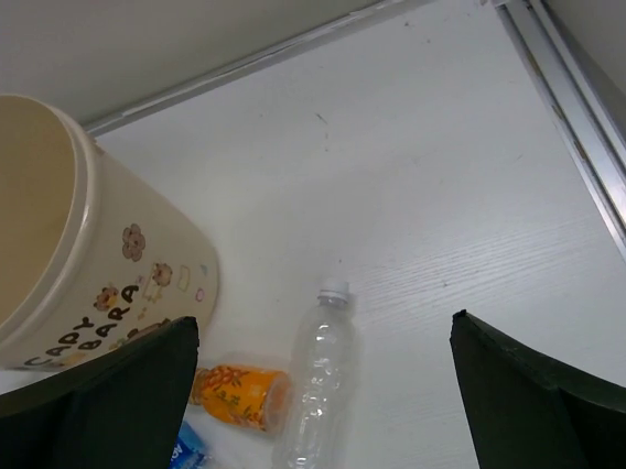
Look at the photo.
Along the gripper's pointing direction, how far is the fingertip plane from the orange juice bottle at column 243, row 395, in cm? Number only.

10.1

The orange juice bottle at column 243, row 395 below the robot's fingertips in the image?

yes

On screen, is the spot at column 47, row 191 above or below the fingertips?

above

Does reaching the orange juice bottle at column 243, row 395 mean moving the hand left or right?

left

